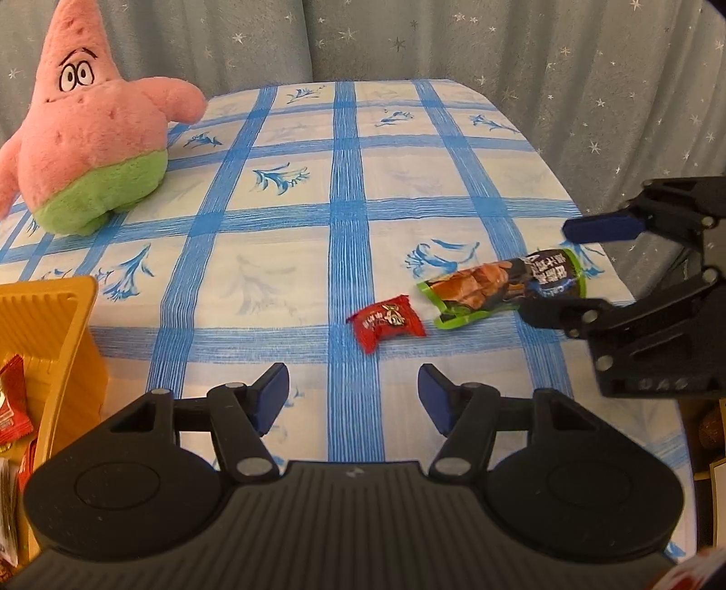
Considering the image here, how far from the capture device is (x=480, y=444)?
0.218ft

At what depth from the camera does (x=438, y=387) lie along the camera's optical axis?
4.28 inches

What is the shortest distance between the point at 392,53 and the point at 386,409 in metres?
0.549

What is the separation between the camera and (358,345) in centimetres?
18.9

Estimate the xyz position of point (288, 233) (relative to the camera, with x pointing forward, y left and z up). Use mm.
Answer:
(243, 48, 39)

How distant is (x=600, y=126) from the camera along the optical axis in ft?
1.737

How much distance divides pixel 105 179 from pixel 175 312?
141 millimetres

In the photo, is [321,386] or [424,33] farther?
[424,33]

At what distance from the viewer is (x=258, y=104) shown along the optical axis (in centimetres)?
40.9

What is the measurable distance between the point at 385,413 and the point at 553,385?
100mm

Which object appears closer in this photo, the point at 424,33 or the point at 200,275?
the point at 200,275

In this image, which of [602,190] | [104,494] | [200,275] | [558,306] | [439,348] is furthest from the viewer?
[602,190]

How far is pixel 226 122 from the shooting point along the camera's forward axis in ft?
1.246

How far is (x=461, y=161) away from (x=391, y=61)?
1.063ft

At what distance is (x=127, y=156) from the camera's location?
0.738 ft

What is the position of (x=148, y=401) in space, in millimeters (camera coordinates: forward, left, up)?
(79, 58, -32)

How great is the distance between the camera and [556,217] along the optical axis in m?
0.246

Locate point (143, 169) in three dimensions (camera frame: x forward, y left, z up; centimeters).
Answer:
(25.1, 19.1, 10.7)

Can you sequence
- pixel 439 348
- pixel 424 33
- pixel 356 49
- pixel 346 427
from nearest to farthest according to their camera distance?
1. pixel 346 427
2. pixel 439 348
3. pixel 424 33
4. pixel 356 49

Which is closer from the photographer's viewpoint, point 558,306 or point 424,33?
point 558,306

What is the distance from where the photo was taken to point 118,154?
0.705 feet

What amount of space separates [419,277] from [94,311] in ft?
0.802

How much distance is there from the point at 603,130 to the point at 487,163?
528mm
